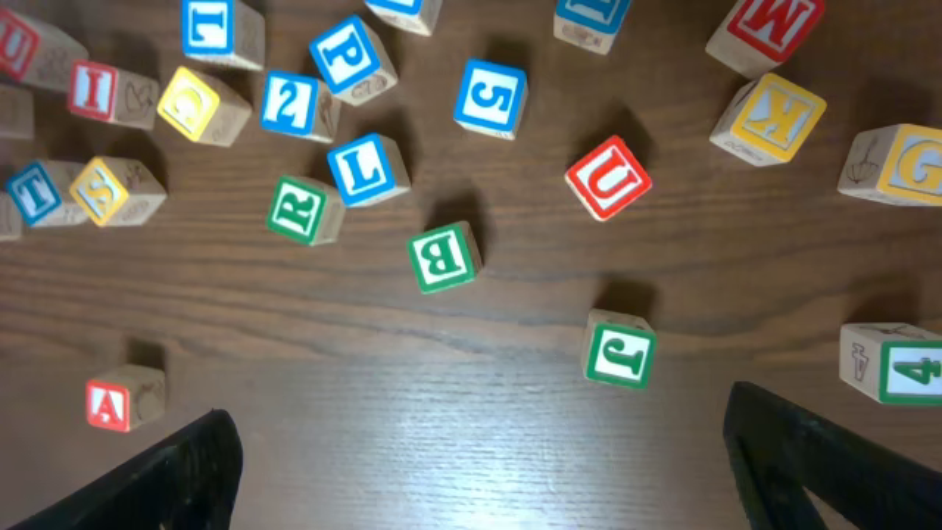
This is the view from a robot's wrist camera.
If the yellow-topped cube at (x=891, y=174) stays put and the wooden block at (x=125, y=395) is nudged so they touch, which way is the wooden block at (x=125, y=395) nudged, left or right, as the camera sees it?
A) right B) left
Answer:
A
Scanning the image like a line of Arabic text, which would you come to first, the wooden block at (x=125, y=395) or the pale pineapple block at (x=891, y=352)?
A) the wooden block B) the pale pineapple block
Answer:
B
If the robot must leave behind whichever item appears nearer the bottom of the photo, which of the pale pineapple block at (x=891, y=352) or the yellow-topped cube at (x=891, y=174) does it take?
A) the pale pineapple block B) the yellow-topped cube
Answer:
B
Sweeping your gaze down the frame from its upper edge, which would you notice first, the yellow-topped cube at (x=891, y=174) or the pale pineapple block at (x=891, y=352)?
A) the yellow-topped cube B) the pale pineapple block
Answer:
A
